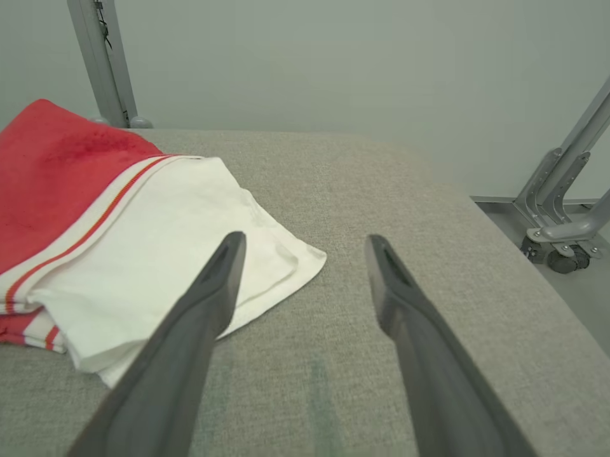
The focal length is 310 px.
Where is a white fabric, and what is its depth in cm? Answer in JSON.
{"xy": [108, 294], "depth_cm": 15.0}
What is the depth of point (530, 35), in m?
0.597
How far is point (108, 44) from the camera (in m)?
0.505
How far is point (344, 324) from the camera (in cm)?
17.6
